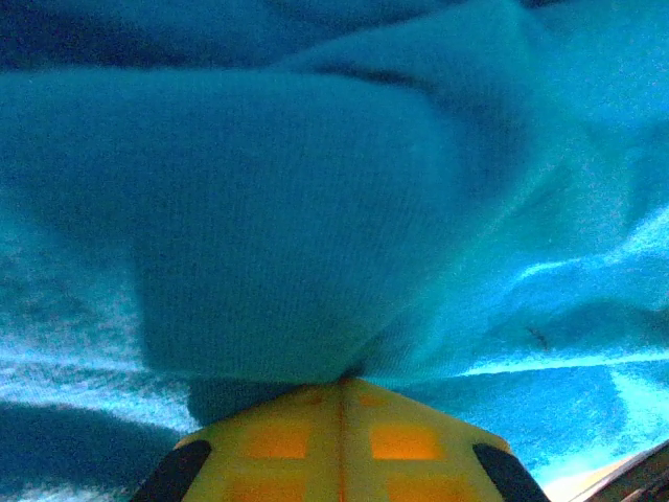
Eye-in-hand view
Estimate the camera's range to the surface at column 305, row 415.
7.2 centimetres

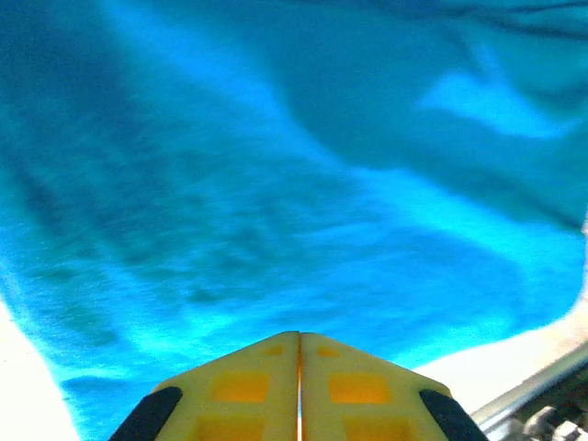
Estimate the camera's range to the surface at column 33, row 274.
10.5 centimetres

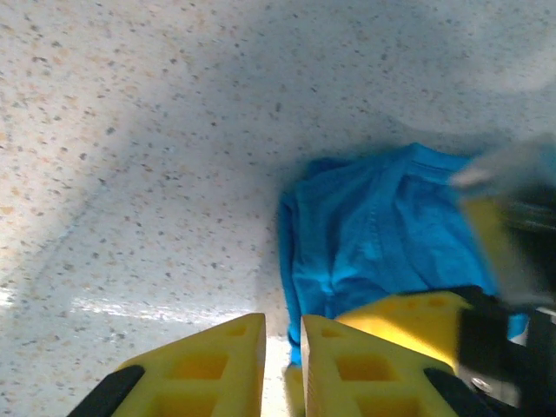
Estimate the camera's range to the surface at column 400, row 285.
23.1 centimetres

